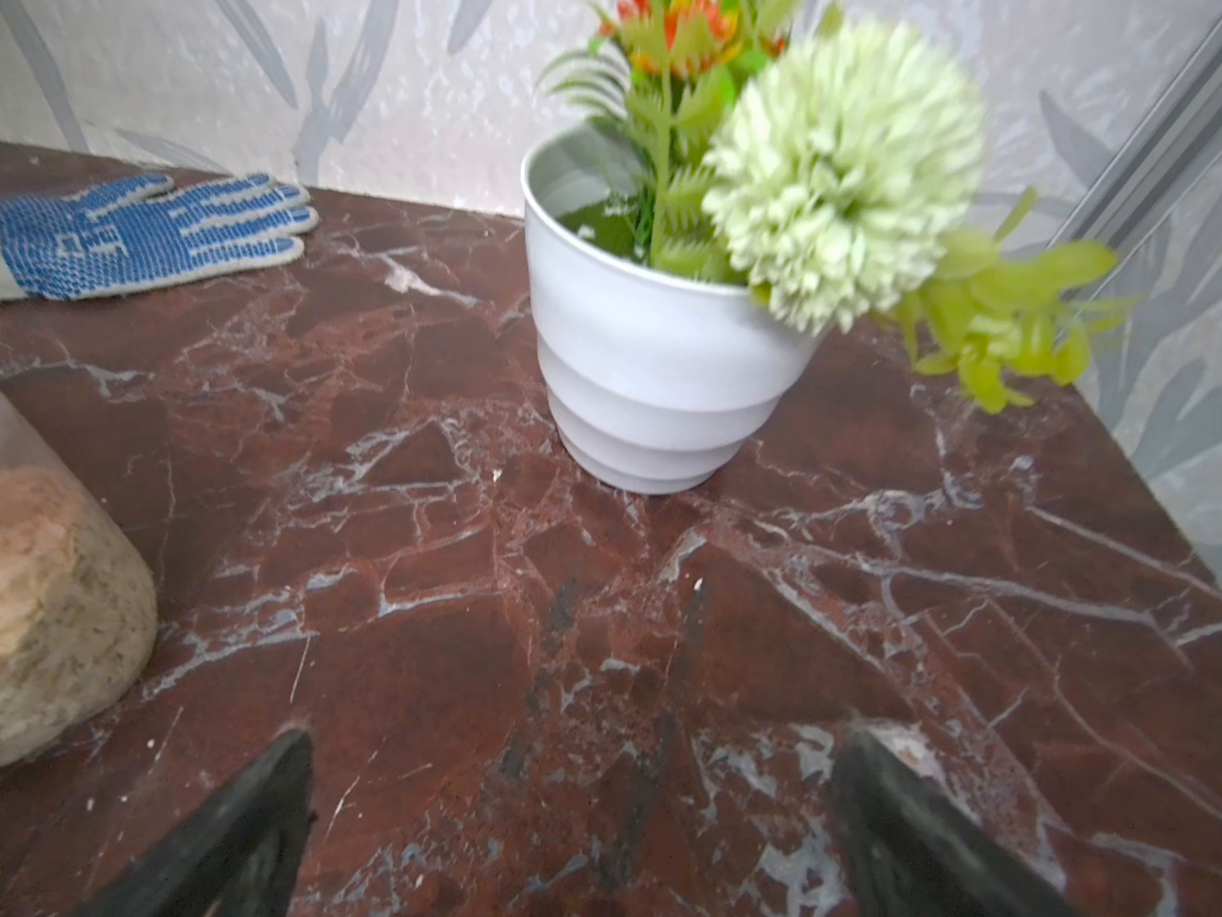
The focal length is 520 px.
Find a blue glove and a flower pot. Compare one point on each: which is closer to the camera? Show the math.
Blue glove: at (100, 242), depth ≈ 33.3 cm
Flower pot: at (672, 364), depth ≈ 17.2 cm
Compare the depths: 17.2 < 33.3
Closer to the camera: flower pot
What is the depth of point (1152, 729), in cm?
20.0
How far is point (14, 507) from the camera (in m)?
0.130
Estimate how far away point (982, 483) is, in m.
0.272
